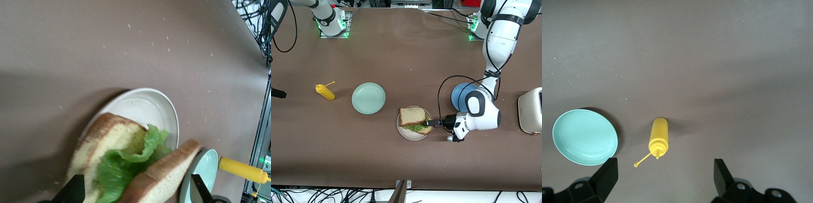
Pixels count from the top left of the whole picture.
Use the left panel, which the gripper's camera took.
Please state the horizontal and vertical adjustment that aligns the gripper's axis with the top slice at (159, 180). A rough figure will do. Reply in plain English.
Move the gripper 2 cm right and 1 cm down.
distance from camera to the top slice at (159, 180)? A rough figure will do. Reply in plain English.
18 cm, roughly.
